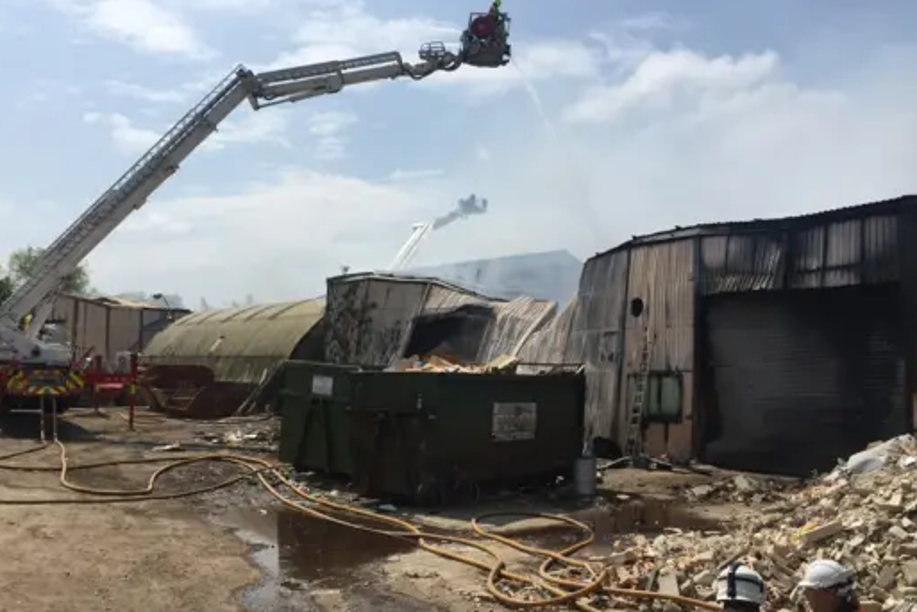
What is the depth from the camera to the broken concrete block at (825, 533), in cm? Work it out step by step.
Opposite edges: (801, 541), (843, 523)
Actual size parallel to the image plane ≈ 40.5 cm
Size in pixels = sqrt((843 - 801)^2 + (541 - 523)^2) = 46 px
Focal length ≈ 870 px
Depth = focal length * actual size / size in pixels = 870 * 40.5 / 46 = 766.0 cm
